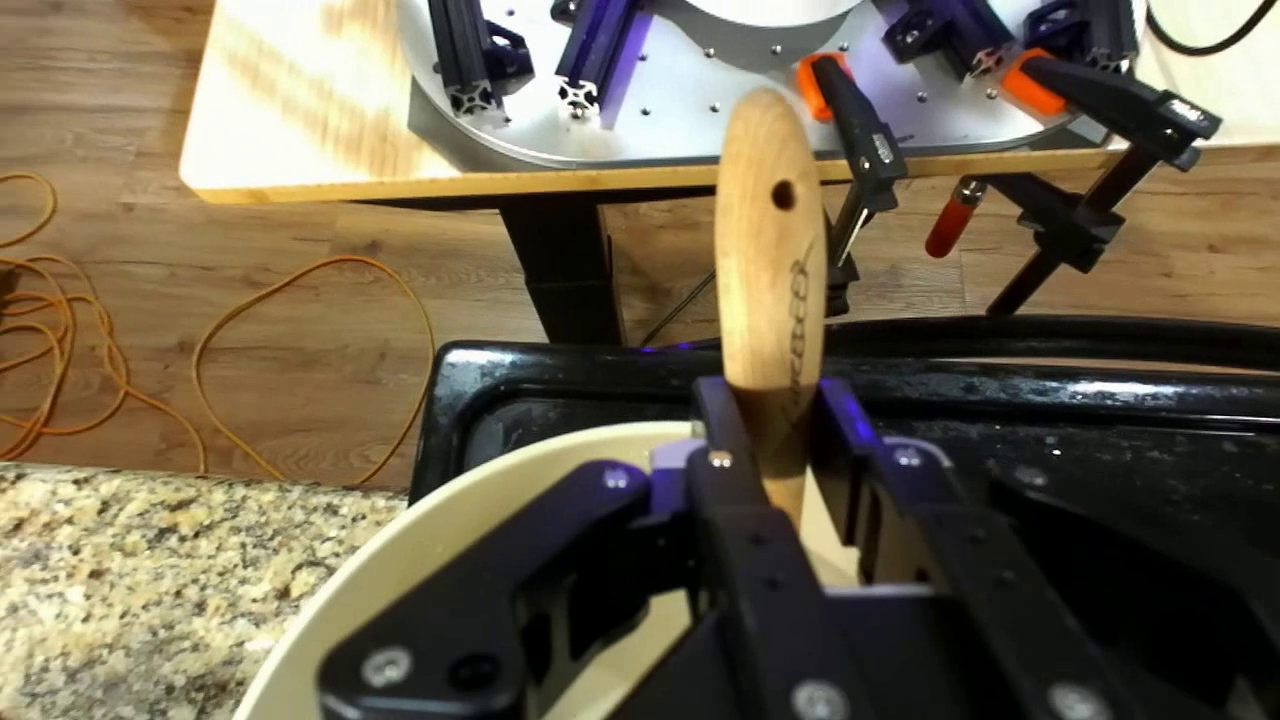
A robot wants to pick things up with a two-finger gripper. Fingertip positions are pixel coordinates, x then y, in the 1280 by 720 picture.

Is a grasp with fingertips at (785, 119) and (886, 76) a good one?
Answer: Yes

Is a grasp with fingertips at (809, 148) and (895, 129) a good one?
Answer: Yes

